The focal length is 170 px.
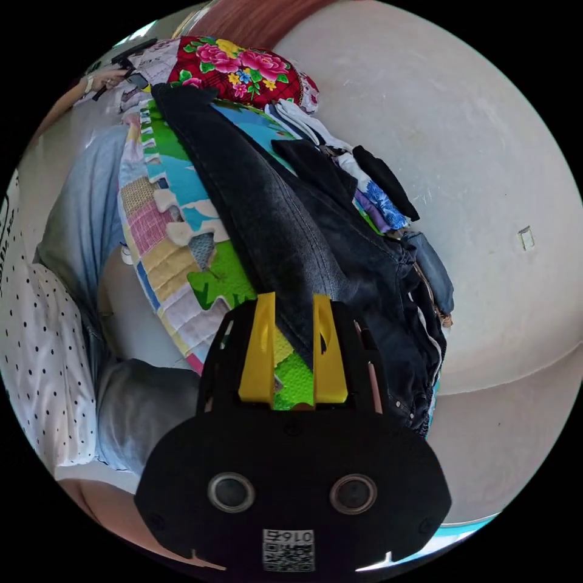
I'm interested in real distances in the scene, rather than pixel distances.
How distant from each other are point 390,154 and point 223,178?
1.115 meters

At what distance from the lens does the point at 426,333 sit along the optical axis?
442mm

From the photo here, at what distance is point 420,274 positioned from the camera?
639 mm

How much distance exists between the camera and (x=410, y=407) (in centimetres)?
28.1

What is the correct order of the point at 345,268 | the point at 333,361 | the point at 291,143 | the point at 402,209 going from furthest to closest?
1. the point at 402,209
2. the point at 291,143
3. the point at 345,268
4. the point at 333,361

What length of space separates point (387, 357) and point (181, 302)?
402mm

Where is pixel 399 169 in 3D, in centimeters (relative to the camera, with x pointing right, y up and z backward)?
(65.5, 77.9, -76.1)

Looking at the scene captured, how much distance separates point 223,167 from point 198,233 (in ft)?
0.439

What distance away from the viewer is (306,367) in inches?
8.76

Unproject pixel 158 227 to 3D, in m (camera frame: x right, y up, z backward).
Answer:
(-0.220, 0.110, -0.211)

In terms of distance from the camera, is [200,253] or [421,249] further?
[421,249]

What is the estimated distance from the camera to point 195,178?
9.45 inches

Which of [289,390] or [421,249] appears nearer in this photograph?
[289,390]

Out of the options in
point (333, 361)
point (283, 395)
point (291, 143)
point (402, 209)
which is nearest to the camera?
point (333, 361)

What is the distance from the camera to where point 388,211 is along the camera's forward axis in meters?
0.589

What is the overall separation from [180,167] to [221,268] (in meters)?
0.247

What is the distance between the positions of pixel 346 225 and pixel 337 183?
20.3 cm

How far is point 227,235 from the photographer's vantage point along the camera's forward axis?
23.5 centimetres

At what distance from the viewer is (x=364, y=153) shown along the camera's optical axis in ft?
1.940

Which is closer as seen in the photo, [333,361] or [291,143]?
[333,361]

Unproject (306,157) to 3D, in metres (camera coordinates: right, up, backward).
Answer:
(0.041, 0.429, -0.427)

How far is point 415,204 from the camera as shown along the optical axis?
81.3 cm
